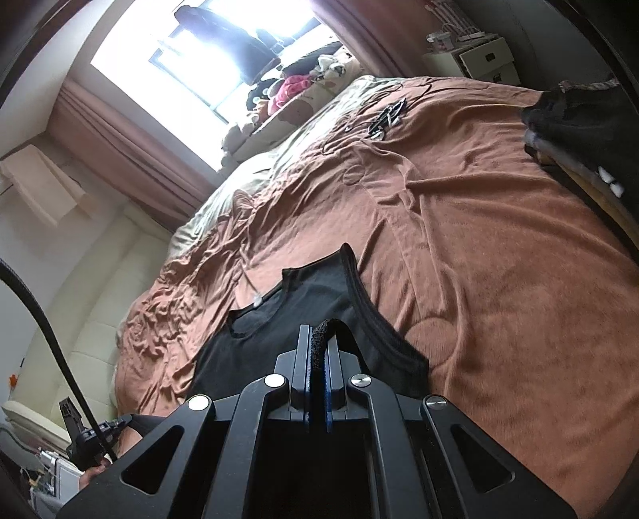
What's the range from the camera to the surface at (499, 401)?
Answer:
5.3 inches
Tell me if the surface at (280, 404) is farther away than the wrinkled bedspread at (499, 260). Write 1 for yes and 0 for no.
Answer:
0
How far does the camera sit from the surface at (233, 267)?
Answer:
25.9 inches
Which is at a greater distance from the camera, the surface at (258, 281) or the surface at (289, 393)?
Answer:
the surface at (258, 281)
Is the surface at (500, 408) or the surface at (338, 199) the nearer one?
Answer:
the surface at (500, 408)
